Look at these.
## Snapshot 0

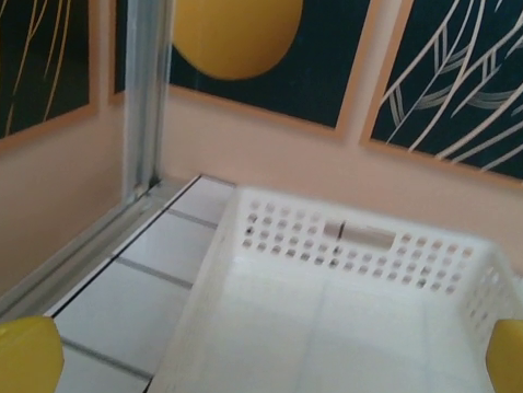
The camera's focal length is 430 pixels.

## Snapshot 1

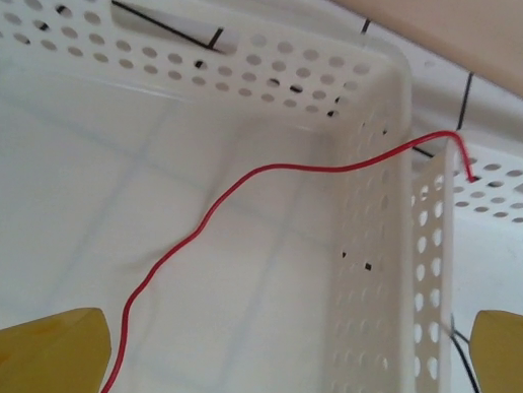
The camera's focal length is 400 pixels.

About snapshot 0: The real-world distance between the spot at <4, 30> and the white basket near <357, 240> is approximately 35cm.
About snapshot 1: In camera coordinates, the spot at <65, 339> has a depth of 8cm.
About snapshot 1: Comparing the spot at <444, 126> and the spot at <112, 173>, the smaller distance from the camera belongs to the spot at <112, 173>.
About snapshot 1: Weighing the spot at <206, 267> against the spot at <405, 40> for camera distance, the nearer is the spot at <206, 267>.
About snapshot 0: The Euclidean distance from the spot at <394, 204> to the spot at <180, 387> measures 33cm.
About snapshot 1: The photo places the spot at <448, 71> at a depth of 33cm.
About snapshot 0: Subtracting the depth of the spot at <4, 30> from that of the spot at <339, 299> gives 9cm.
